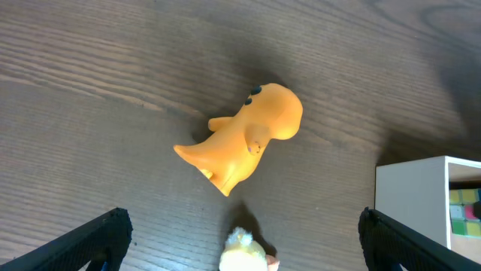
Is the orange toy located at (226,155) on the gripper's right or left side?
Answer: Left.
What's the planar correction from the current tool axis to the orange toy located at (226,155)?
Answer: Left by 2 centimeters, down by 5 centimeters.
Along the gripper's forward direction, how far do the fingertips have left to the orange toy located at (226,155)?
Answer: Approximately 14 centimeters.
